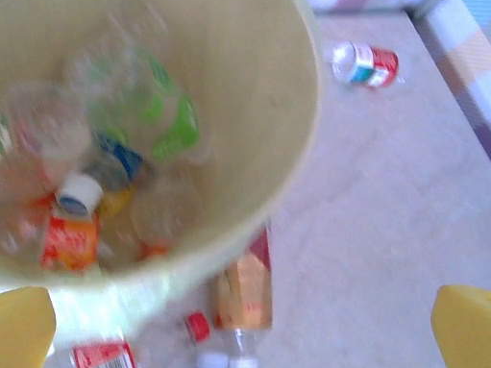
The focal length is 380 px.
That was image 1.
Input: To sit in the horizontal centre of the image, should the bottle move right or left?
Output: Right
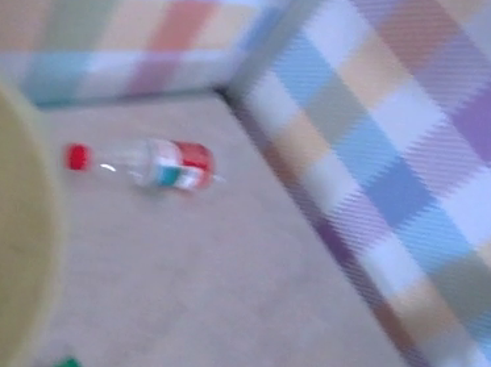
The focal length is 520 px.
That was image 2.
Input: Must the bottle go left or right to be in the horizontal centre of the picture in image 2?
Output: Right
